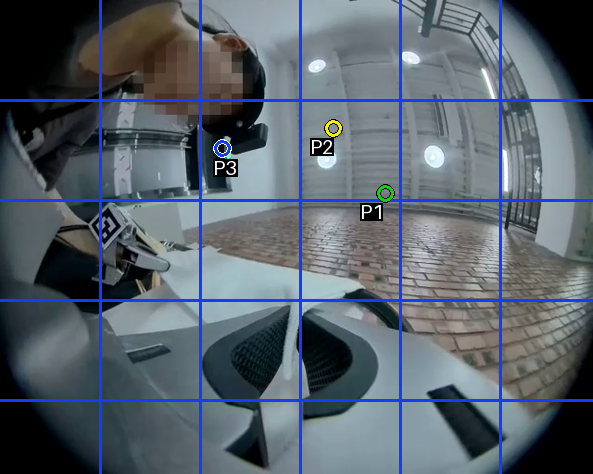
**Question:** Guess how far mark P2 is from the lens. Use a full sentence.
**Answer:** The distance from the camera to mark P2 comes out to 3.72m.

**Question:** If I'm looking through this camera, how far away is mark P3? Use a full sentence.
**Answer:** Mark P3 lies at roughly 2.32m from the camera.

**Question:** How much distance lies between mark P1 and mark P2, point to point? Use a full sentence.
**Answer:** The Euclidean distance from mark P1 to mark P2 measures 2.61m.

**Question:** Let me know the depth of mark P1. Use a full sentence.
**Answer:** The range from the camera to mark P1 is 3.71m.

